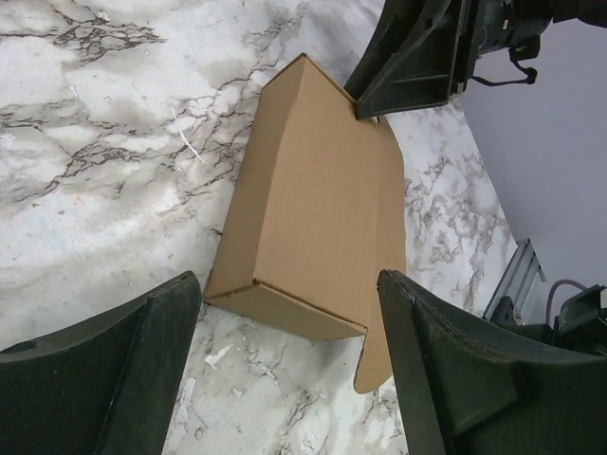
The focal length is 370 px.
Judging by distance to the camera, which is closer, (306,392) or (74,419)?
(74,419)

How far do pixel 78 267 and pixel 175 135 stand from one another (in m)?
0.10

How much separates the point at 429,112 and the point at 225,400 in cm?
48.6

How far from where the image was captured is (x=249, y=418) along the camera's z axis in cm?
22.4

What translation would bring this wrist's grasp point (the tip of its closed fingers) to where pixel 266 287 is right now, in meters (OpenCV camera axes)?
(-0.013, 0.009, 0.038)

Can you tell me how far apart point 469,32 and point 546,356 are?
0.29 meters

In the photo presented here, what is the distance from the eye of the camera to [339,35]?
0.42 m

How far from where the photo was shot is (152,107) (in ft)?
0.76

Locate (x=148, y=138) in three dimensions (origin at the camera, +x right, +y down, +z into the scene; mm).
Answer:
(-96, -57, 224)

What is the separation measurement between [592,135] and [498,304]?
325 mm

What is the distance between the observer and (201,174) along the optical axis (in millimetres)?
243

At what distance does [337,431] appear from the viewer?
10.61 inches

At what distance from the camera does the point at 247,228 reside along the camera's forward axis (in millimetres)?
212

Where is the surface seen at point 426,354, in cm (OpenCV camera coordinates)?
(3.0, 3.1, 9.5)

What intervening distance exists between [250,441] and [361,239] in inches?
5.68

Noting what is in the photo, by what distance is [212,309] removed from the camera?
22.5 cm

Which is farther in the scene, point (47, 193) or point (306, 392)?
point (306, 392)

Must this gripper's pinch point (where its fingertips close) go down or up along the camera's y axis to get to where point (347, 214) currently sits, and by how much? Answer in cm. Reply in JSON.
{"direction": "up", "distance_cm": 3.1}

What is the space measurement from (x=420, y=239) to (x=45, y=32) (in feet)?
1.23

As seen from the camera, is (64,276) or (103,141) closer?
(64,276)

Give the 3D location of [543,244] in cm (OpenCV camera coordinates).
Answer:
(45.0, 2.2, 69.9)

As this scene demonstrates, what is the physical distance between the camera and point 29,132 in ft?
0.59

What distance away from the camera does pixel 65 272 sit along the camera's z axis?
0.18 meters

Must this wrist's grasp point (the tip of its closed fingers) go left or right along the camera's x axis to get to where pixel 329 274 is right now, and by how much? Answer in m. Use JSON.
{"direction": "right", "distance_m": 0.021}

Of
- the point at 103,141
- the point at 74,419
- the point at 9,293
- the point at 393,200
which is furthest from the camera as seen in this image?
the point at 393,200

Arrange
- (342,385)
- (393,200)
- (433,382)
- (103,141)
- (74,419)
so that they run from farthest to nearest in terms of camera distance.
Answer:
(393,200) > (342,385) > (103,141) > (433,382) > (74,419)

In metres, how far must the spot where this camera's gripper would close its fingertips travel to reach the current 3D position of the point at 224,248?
0.09
